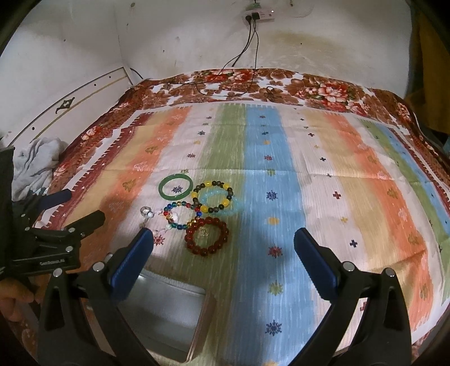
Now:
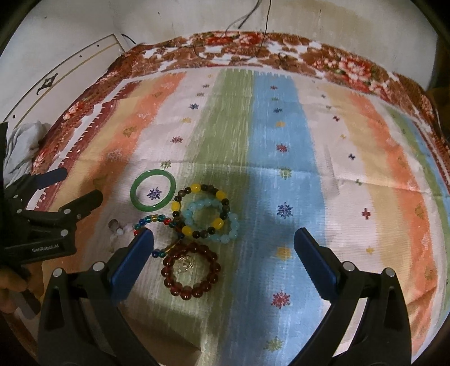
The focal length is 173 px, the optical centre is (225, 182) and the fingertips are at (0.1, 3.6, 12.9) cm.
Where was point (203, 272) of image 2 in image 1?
[216, 236]
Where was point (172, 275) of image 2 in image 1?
[193, 240]
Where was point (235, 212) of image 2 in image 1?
[236, 196]
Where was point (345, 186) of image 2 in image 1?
[317, 178]
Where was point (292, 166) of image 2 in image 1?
[276, 168]
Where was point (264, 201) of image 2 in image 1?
[256, 190]
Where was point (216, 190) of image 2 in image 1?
[222, 183]
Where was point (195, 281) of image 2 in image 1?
[210, 244]
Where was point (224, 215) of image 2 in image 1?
[229, 197]
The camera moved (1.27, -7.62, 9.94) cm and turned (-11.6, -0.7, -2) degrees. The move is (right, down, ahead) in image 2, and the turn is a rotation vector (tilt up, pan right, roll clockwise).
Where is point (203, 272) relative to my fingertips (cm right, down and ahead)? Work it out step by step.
Match in image 1: (216, 236)
Lens distortion: too large to triangulate
Depth ≈ 18.3 cm
Right of the camera ≈ -2.6 cm
Down from the camera ≈ 10.7 cm
Offset = (right, down, depth) − fingertips = (-2.6, 10.7, 18.3) − (0.1, 3.6, 12.9) = (-2.7, 7.1, 5.4) cm
Would closing now pinch that exact spot? no
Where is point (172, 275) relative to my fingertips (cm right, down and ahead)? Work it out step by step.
Match in image 1: (193, 240)
Lens distortion: too large to triangulate
Depth ≈ 18.0 cm
Right of the camera ≈ -6.3 cm
Down from the camera ≈ 11.3 cm
Offset = (right, down, depth) − fingertips = (-6.3, 11.3, 18.0) − (0.1, 3.6, 12.9) = (-6.4, 7.7, 5.1) cm
Would closing now pinch that exact spot? no
